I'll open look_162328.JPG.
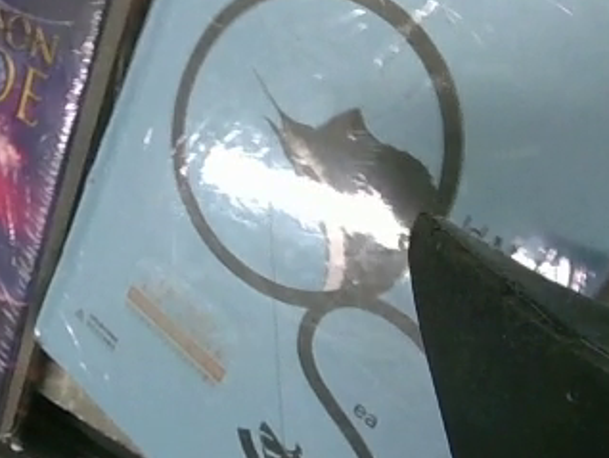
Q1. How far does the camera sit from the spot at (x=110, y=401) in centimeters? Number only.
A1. 26.2

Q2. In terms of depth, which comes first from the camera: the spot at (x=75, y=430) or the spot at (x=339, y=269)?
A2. spot at (x=339, y=269)

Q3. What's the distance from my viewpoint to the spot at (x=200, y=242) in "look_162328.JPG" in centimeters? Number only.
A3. 23.1

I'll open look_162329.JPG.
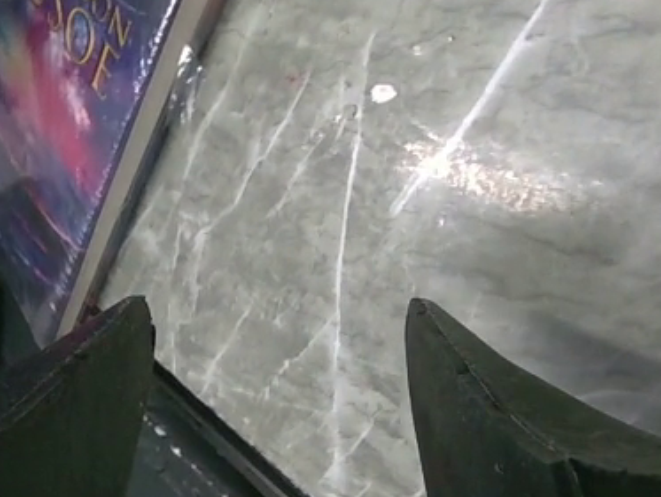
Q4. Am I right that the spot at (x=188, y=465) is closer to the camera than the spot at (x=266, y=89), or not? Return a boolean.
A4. False

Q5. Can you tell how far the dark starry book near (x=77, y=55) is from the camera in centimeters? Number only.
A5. 26.0

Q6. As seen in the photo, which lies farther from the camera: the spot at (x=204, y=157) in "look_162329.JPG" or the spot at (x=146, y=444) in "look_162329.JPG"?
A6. spot at (x=146, y=444) in "look_162329.JPG"

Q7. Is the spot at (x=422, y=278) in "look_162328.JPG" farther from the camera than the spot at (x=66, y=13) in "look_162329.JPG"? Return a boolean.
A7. False

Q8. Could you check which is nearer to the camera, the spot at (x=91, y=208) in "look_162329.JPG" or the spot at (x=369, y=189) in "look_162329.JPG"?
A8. spot at (x=369, y=189) in "look_162329.JPG"

